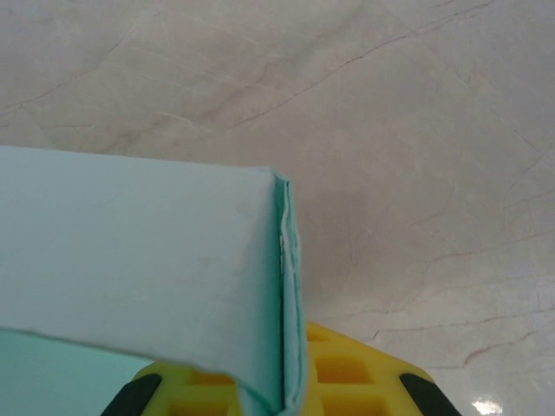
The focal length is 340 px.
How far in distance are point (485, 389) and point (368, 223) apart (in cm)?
7.7

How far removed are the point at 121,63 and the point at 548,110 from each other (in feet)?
0.595

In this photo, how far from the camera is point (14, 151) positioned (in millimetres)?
167

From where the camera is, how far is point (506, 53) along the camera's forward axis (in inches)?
5.19

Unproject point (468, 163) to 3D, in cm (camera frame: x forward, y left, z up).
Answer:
(13.3, -7.7, 1.8)

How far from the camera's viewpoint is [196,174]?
0.155m

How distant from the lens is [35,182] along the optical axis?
0.551 ft

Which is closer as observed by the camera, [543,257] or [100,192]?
[543,257]

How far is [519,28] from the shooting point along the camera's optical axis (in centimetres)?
13.1

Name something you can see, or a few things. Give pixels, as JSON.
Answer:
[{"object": "box", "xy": [139, 260]}]

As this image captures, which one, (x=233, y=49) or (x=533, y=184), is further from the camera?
(x=233, y=49)

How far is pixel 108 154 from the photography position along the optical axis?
159 mm

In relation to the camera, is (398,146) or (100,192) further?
(100,192)

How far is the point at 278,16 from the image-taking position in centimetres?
14.7

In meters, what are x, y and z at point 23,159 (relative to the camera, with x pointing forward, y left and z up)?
(0.166, 0.123, 0.025)

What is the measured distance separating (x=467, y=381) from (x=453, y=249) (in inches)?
2.02

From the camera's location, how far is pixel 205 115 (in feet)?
0.497

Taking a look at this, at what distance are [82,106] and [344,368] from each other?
16.2cm
